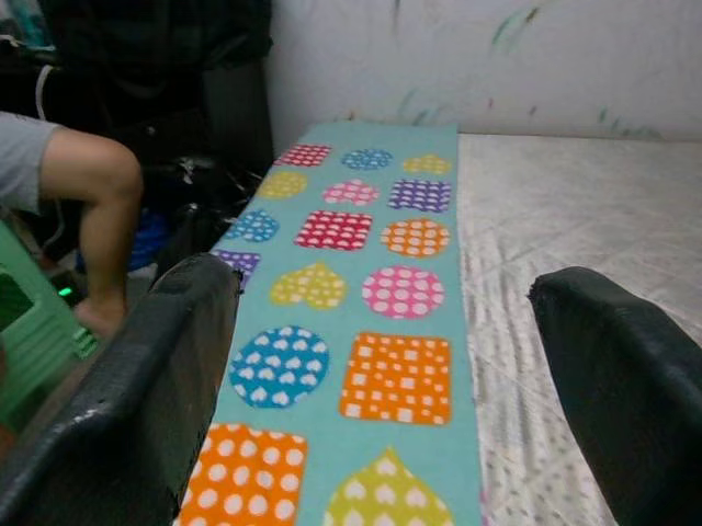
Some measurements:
How far does the cloth near [362, 297] lie from the point of view of this shot (cm)? No need to be exact. Number only.
71
Depth of the spot at pixel [467, 148] from the viewer (cm)? No need to be exact. Number only.
121
nearer the camera? the spot at pixel [457, 152] or the spot at pixel [261, 273]
spot at pixel [261, 273]
Check which of the spot at pixel [207, 82] and the spot at pixel [616, 397] is farther from the camera.
spot at pixel [207, 82]
what is distance of the spot at pixel [590, 330] to the camera
(Unit: cm) No need to be exact. Number only.
8
i need the depth for the spot at pixel [163, 255]
(Unit: cm) No need to be exact. Number only.
101
